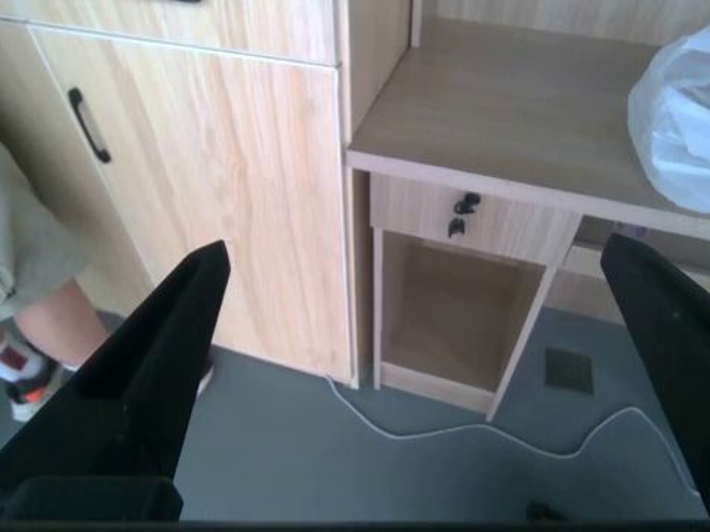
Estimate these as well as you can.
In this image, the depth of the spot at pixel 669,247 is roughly 0.622 meters.
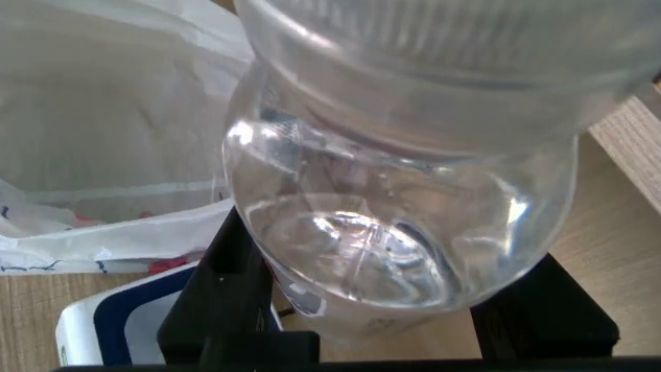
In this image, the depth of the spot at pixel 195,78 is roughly 0.325 meters.
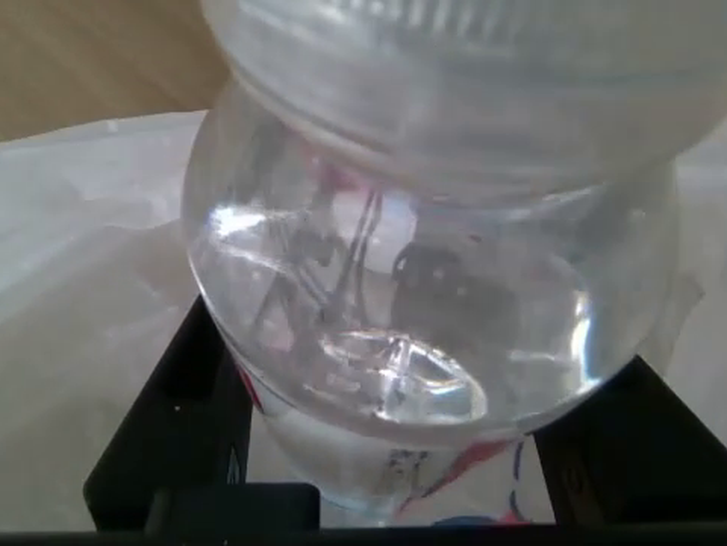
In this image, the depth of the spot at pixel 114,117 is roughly 0.237 meters.
